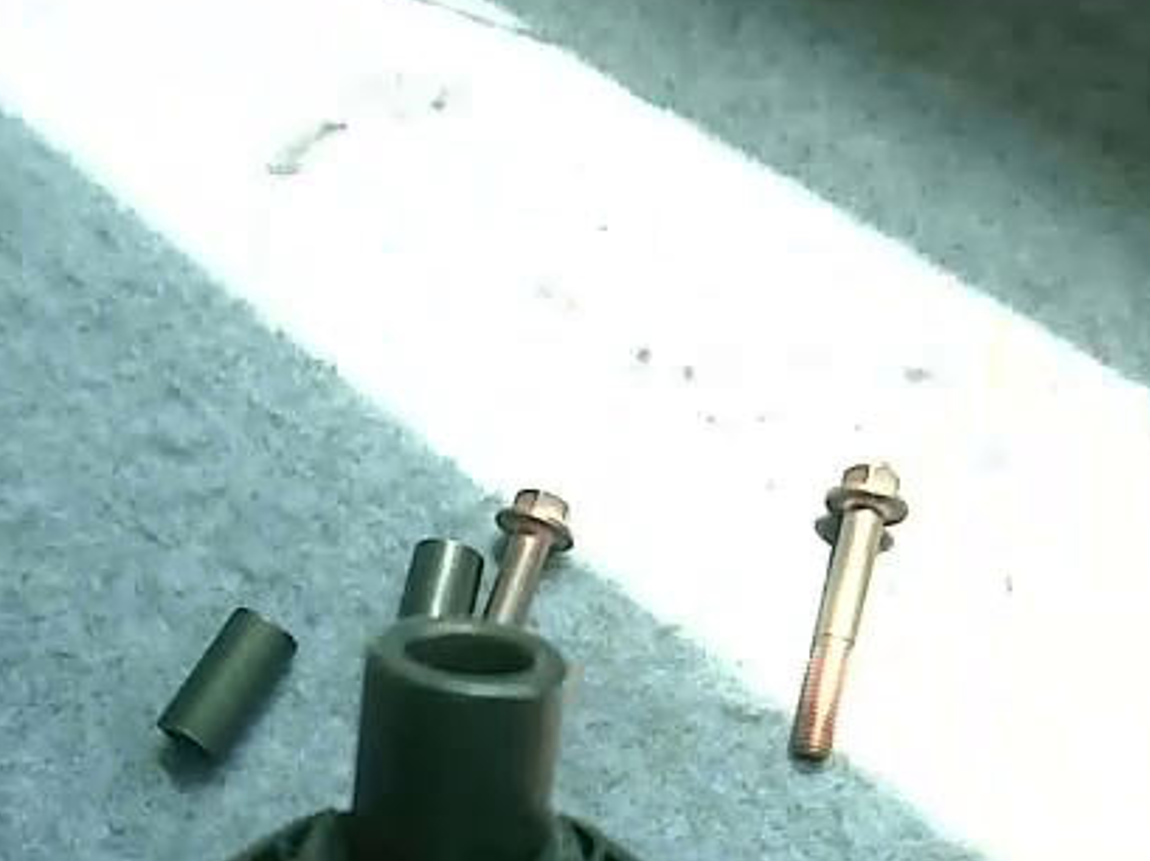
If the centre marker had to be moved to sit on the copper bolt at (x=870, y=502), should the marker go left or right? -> right
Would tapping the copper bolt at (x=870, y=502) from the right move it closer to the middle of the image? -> yes
